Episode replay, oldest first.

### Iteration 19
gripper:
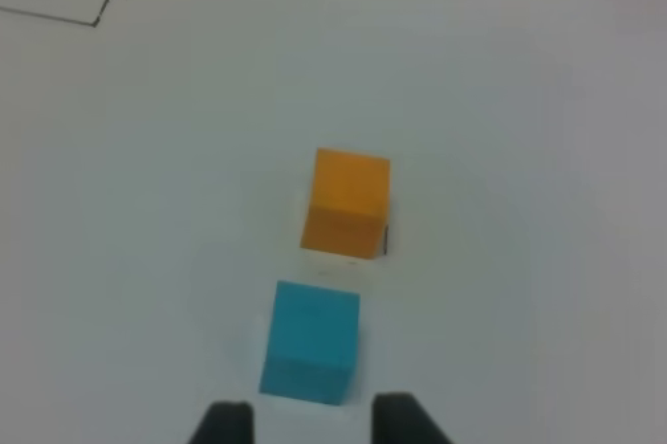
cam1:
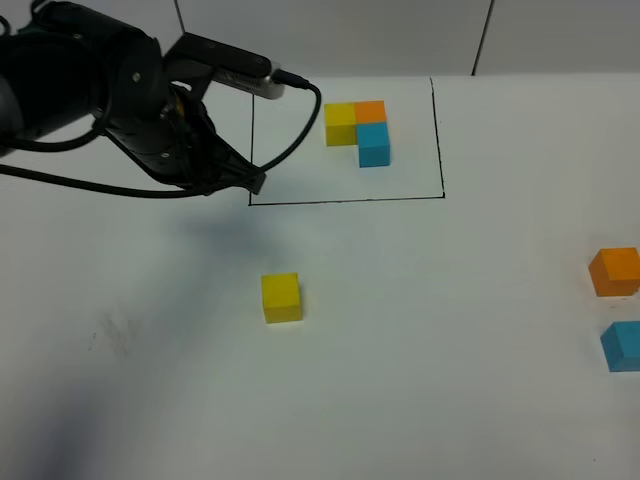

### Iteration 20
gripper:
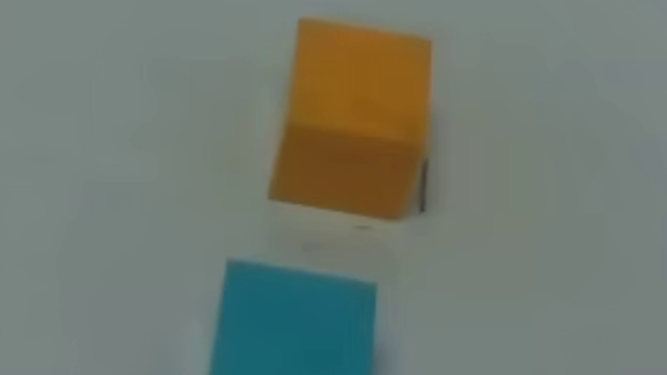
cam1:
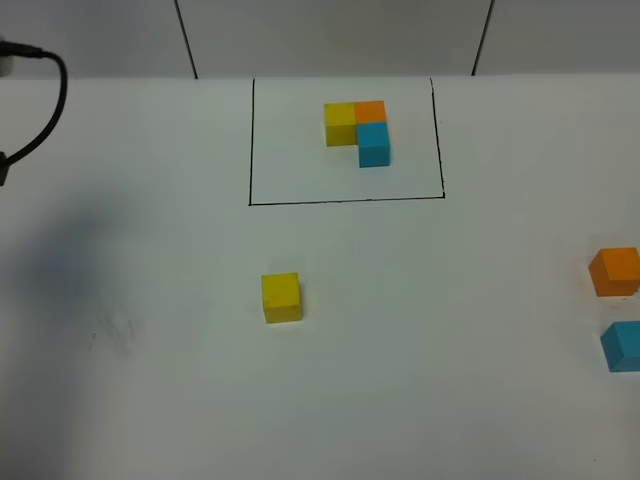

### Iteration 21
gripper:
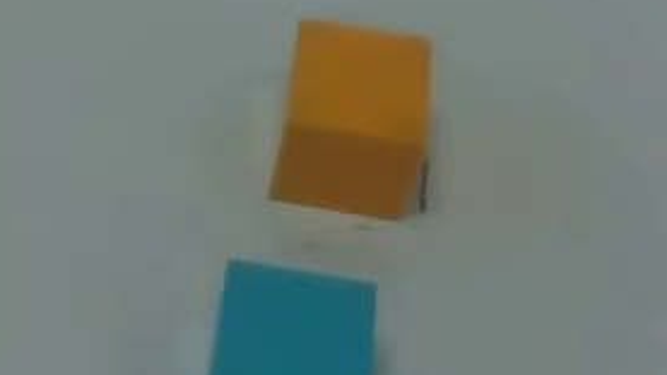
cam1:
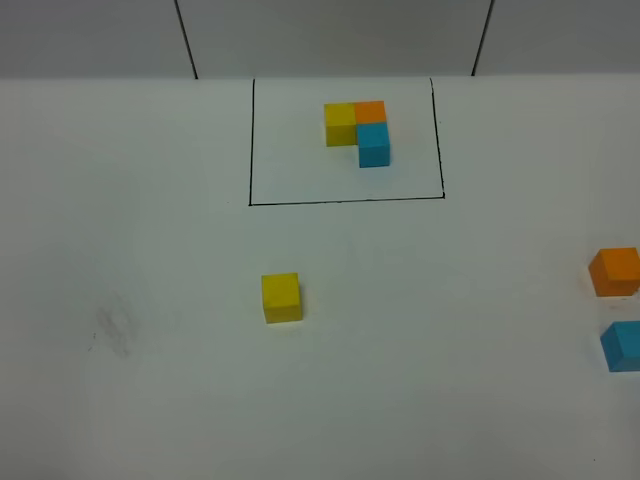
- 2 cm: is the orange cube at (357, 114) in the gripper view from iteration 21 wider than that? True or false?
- true
